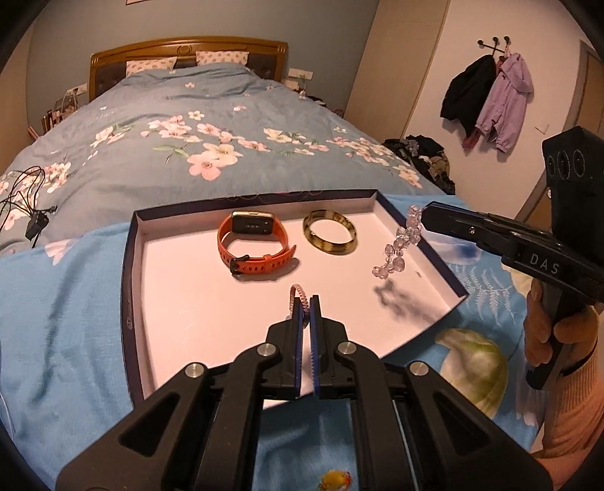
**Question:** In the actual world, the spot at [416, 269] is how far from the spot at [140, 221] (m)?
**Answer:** 0.307

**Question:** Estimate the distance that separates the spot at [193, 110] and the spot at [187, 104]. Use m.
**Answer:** 0.107

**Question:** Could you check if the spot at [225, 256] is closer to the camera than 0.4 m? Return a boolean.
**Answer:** True

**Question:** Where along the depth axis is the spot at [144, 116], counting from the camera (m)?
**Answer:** 0.526

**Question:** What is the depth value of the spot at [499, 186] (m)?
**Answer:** 1.107

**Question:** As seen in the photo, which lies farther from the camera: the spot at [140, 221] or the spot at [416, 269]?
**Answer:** spot at [416, 269]

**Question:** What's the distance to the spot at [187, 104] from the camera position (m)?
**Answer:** 0.733

